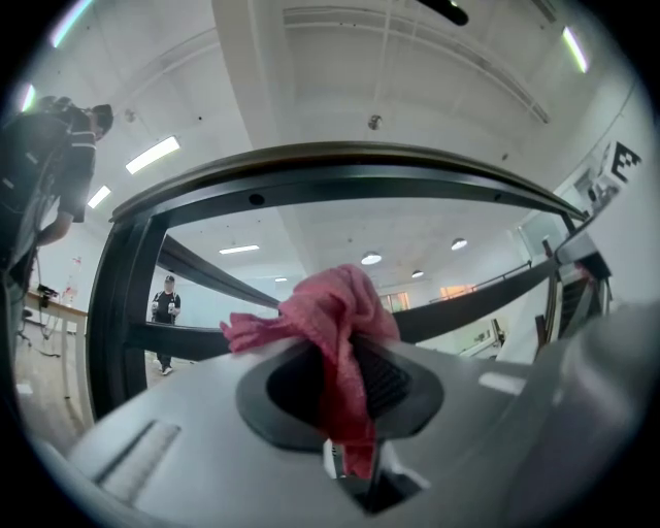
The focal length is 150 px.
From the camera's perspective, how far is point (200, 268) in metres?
0.401

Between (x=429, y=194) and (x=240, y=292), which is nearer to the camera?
(x=429, y=194)

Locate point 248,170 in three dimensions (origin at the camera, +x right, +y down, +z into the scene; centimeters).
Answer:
(-10.3, -10.6, 16.4)

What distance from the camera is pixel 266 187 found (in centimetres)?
16.8

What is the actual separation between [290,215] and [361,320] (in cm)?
202.9

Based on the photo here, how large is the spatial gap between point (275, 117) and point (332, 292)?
4.742 feet

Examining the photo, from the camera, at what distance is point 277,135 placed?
107.6 cm

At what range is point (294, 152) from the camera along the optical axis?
0.170 m

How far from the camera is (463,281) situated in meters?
4.901

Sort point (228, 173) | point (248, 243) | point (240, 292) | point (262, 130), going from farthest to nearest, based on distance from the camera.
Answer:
point (248, 243), point (262, 130), point (240, 292), point (228, 173)

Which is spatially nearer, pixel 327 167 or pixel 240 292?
pixel 327 167

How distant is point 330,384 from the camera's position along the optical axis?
9.3 cm

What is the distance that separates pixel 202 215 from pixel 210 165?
0.071 meters

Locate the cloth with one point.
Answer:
(335, 320)

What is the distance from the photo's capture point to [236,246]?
391.1 centimetres

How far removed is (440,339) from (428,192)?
8493 mm

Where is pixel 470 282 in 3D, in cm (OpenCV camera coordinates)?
(509.7, 93.2, 453.4)

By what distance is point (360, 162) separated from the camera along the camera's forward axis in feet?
0.570
